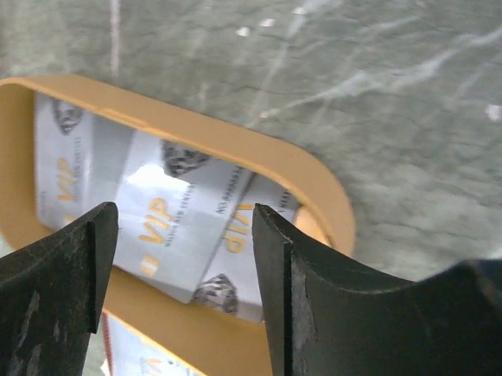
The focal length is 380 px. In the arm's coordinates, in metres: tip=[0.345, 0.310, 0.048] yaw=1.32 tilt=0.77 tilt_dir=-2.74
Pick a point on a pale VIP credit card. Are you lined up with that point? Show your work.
Pale VIP credit card: at (63, 121)
Where the gripper would land, going straight down: (208, 198)
Offset right in the image ≈ -0.078 m
Offset up in the image ≈ 0.030 m
Image right, in the arm's axes = (cos(yaw), sin(yaw)) = (cos(1.32), sin(1.32)) = (0.248, 0.969)
Image up, in the arm's axes = (-sin(yaw), cos(yaw)) = (-0.969, 0.248)
Move = offset right · image right + offset up · image up = -0.078 · (0.248, 0.969) + 0.030 · (-0.969, 0.248) = (-0.048, -0.068) m
Goal = tip + move = (0.345, 0.310) + (-0.048, -0.068) = (0.297, 0.242) m
Distance to move = √((-0.048)² + (-0.068)²) = 0.083 m
Lined up (within 0.02 m)? 0.083 ≥ 0.02, so no
